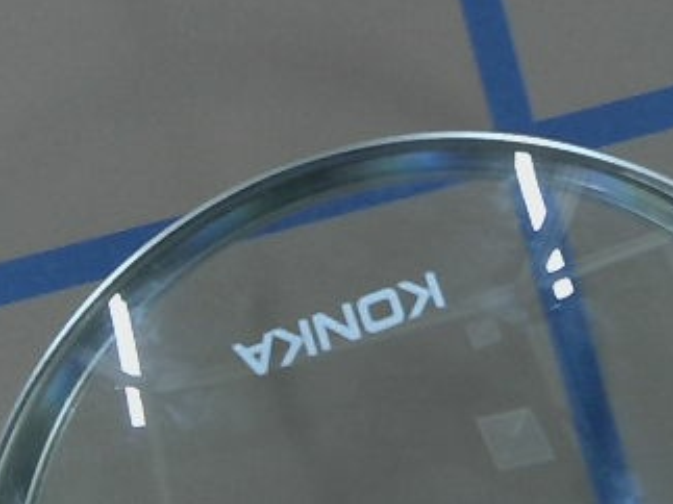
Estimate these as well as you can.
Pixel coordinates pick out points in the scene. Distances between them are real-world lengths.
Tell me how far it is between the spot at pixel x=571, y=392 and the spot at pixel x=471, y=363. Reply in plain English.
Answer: The estimated distance from the spot at pixel x=471, y=363 to the spot at pixel x=571, y=392 is 1.0 in.
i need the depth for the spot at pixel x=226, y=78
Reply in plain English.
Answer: The scene depth at the spot at pixel x=226, y=78 is 9.3 in.
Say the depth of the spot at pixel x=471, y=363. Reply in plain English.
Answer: In this image, the depth of the spot at pixel x=471, y=363 is roughly 9.3 in.
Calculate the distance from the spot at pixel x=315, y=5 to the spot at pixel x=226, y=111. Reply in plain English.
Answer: The estimated distance from the spot at pixel x=226, y=111 to the spot at pixel x=315, y=5 is 1.3 in.
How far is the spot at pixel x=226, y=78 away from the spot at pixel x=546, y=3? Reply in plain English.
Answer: The actual distance between the spot at pixel x=226, y=78 and the spot at pixel x=546, y=3 is close to 3.2 in.
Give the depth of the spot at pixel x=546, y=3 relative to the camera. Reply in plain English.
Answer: The camera sees the spot at pixel x=546, y=3 at a depth of 9.2 in.
